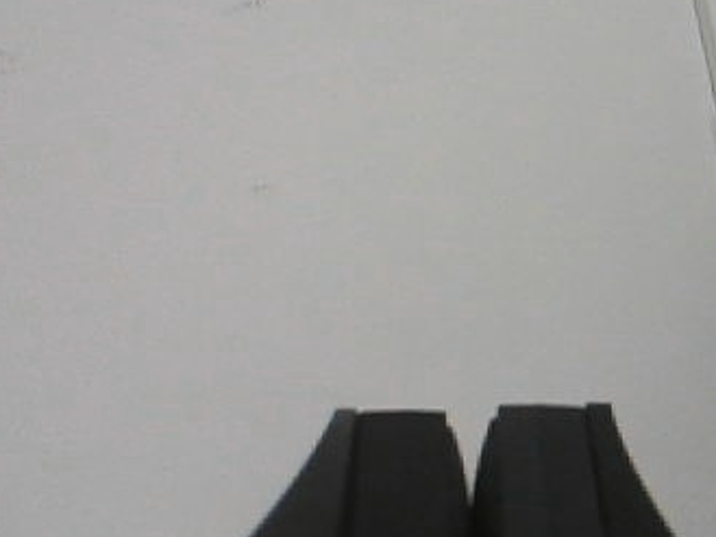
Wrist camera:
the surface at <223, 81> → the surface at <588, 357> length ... 351 millimeters
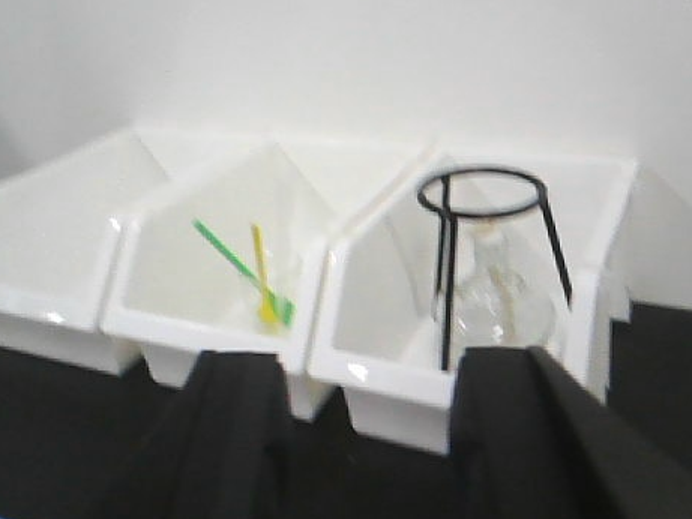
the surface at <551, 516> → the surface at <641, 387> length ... 457 millimeters
